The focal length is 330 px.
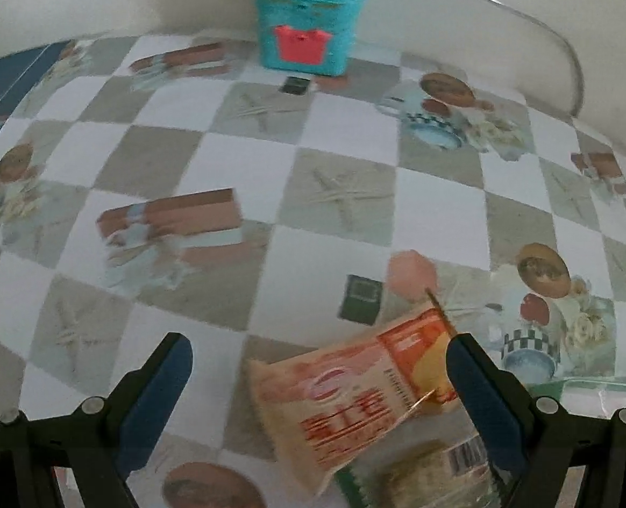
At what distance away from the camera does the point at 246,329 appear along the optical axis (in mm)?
162

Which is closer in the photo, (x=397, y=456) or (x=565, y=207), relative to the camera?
(x=397, y=456)

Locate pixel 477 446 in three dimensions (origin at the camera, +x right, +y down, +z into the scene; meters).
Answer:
(0.079, 0.094, 0.125)

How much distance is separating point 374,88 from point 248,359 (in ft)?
0.73

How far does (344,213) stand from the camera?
192 millimetres

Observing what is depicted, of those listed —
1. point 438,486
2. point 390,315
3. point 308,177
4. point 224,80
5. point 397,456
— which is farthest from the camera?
point 224,80

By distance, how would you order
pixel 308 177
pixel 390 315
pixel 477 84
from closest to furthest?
pixel 390 315 < pixel 308 177 < pixel 477 84

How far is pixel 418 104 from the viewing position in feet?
0.79

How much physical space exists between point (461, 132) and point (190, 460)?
28.5 cm

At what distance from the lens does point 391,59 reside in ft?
0.86

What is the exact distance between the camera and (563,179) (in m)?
0.23

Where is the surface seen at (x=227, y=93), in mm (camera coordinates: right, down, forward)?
(-67, -124, 229)

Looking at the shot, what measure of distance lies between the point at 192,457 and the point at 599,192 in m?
0.38

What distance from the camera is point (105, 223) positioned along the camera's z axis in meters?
0.18

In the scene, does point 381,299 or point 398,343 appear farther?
point 381,299

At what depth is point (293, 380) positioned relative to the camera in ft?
0.40

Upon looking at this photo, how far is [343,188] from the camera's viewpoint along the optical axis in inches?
7.83

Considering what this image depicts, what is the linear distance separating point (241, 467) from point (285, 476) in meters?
0.02

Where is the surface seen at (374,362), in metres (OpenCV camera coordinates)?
(0.025, 0.044, 0.126)

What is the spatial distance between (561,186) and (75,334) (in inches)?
14.66

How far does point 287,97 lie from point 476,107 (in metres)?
0.17

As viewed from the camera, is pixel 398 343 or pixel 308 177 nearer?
pixel 398 343

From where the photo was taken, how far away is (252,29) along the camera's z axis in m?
0.27
